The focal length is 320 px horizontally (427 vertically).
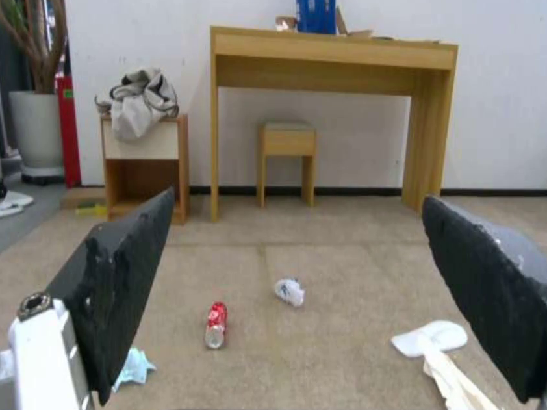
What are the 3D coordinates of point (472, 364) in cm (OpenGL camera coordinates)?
(59.3, -35.7, -94.0)

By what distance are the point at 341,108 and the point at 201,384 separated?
1793 millimetres

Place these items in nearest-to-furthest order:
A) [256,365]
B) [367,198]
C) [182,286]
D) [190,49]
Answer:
[256,365] → [182,286] → [190,49] → [367,198]

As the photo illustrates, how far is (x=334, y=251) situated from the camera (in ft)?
5.167

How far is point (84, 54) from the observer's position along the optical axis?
200.2 cm

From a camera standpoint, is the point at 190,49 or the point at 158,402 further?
the point at 190,49

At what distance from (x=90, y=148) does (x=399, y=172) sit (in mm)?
2195

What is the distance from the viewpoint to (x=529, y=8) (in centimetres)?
225.9

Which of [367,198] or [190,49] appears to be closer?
[190,49]

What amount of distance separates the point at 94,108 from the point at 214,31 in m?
0.976

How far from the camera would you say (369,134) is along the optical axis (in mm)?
2322

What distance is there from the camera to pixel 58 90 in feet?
6.969

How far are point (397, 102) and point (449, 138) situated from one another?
0.460 metres

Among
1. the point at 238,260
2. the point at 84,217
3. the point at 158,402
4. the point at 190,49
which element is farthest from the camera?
the point at 190,49

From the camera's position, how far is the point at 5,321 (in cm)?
101.3

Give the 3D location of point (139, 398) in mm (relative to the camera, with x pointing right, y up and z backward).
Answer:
(-340, -369, -802)

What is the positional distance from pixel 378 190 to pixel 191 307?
1706 millimetres

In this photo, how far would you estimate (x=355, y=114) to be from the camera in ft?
7.487

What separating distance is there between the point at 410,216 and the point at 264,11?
1.379 m

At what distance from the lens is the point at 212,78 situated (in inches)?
65.64

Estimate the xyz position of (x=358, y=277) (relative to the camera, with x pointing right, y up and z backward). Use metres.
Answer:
(0.365, -0.234, -1.360)

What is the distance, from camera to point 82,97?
2.048 meters

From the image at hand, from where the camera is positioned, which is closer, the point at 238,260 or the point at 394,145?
the point at 238,260
